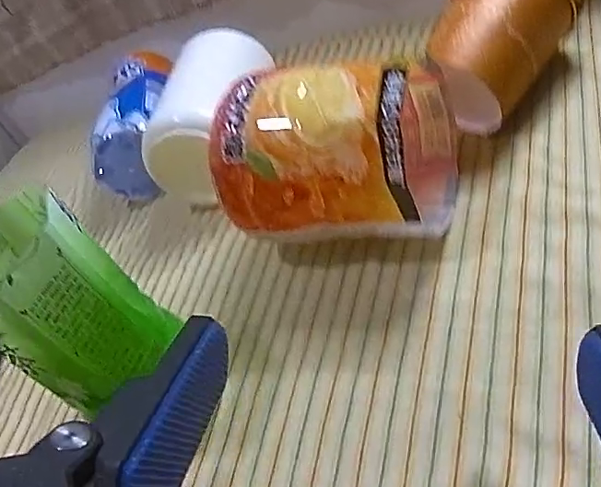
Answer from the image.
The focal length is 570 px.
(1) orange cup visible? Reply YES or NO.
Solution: YES.
